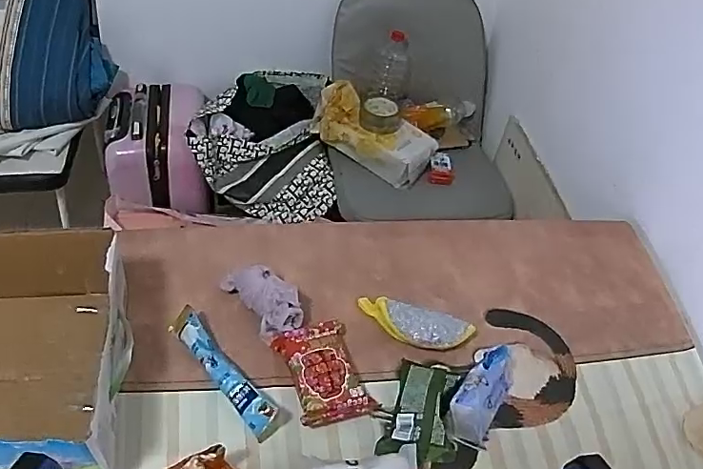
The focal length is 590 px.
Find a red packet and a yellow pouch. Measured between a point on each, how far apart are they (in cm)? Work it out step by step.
Red packet: pixel (323, 373), depth ≈ 60.8 cm
Yellow pouch: pixel (416, 320), depth ≈ 65.3 cm
Difference in the image plane ≈ 11.8 cm
Depth difference = 65.3 - 60.8 = 4.5 cm
Distance = sqrt(difference in the image plane^2 + depth difference^2) = sqrt(11.8^2 + 4.5^2) = 12.6 cm
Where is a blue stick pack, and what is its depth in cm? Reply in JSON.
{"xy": [226, 373], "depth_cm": 59.8}
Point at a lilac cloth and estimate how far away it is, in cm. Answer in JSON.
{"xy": [266, 296], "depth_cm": 64.8}
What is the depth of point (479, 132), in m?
1.427
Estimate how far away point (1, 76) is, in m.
1.139
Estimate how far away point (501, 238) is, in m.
0.793
